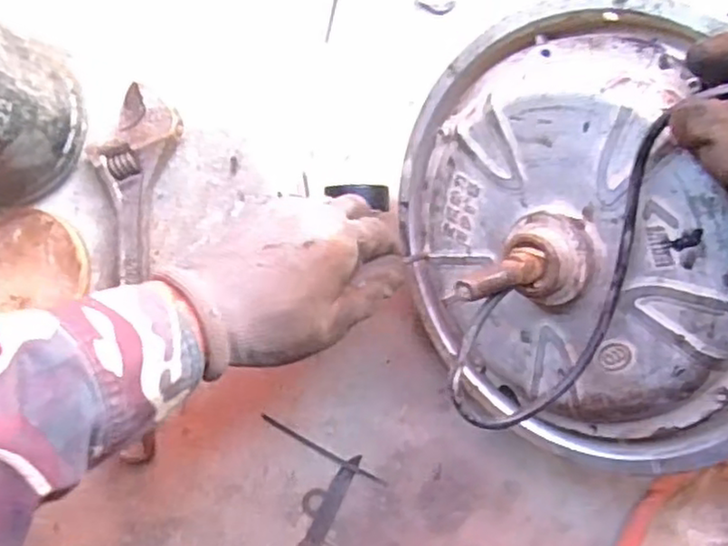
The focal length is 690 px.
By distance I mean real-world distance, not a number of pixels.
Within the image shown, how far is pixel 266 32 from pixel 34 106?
0.17 m

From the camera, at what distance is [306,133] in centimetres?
52.2

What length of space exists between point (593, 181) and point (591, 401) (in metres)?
0.12

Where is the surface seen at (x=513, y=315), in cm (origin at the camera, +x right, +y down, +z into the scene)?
(8.6, 2.4, 39.4)

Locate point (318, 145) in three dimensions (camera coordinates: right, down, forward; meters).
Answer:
(-0.034, -0.097, 0.521)

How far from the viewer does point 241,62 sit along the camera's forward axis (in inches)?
20.64

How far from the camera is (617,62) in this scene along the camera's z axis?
33.1cm

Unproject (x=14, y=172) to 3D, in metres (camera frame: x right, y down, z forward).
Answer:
(-0.251, -0.072, 0.505)

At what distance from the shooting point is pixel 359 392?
52.9 centimetres

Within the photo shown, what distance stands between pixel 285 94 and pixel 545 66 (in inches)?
9.00

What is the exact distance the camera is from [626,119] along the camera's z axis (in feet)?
1.05

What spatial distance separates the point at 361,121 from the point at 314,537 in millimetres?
320

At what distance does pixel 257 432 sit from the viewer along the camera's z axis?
21.27 inches

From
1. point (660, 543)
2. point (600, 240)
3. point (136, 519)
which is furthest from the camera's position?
point (136, 519)

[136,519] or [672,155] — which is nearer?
[672,155]

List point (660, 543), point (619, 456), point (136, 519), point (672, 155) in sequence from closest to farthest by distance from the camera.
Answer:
point (672, 155), point (619, 456), point (660, 543), point (136, 519)

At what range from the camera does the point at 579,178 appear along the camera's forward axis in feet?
1.13

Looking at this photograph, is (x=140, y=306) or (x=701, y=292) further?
(x=140, y=306)

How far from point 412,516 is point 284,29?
379mm

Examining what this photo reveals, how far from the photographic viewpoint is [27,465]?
0.29 meters

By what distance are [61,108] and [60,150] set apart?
0.03 m

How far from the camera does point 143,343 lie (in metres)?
0.34

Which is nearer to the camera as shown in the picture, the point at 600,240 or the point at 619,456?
the point at 600,240
